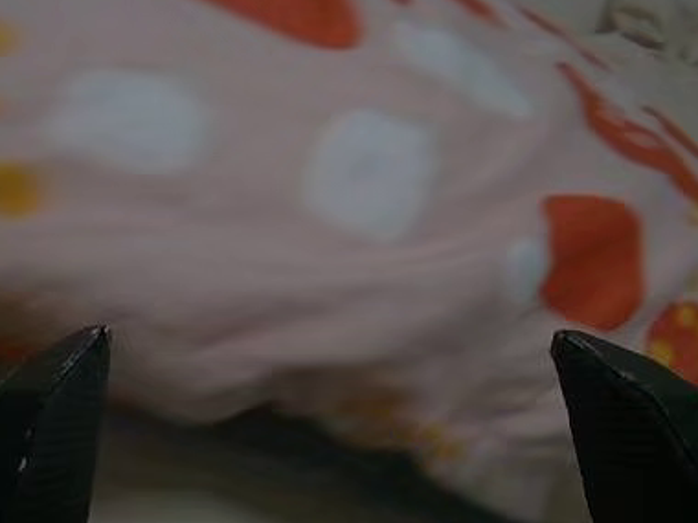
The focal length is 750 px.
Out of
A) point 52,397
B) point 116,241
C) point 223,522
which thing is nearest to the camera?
point 52,397

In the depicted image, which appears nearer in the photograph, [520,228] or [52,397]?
[52,397]

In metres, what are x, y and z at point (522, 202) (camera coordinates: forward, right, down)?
(0.258, 0.058, -0.020)

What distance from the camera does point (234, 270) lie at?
0.209m

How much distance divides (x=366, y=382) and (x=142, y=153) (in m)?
0.098

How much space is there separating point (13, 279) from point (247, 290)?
2.54 inches

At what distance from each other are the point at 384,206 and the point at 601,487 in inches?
5.58

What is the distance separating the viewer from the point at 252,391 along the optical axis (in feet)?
0.741

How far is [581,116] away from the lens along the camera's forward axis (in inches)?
12.13

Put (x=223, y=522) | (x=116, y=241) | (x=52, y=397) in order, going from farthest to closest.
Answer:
(x=223, y=522), (x=116, y=241), (x=52, y=397)

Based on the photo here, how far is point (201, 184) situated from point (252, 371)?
0.057 metres

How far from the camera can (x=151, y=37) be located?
22.7 cm

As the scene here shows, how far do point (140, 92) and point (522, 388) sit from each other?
158mm

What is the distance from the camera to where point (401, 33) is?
0.279 metres

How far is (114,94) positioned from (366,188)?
0.266 ft

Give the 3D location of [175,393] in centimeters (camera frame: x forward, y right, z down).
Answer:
(22.3, -5.3, 4.0)

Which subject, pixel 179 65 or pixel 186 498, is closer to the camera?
pixel 179 65

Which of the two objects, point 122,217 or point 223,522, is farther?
point 223,522

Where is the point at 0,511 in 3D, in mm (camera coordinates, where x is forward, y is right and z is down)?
(68, -33, 24)

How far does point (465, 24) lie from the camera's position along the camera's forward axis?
0.305m

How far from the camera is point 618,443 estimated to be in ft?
0.311

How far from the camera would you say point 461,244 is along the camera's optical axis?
9.39 inches

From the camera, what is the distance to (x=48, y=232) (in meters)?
0.195
